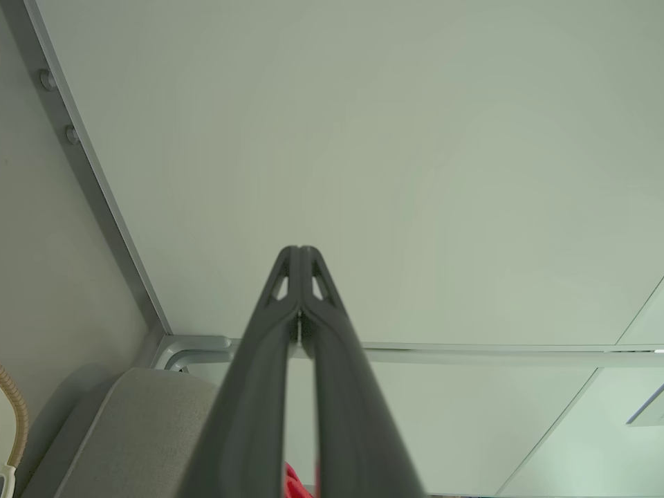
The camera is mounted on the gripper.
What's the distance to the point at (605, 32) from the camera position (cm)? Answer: 45.9 centimetres.
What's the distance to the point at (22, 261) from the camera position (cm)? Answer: 48.9 centimetres.
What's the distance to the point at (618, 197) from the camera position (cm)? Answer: 61.4 centimetres.
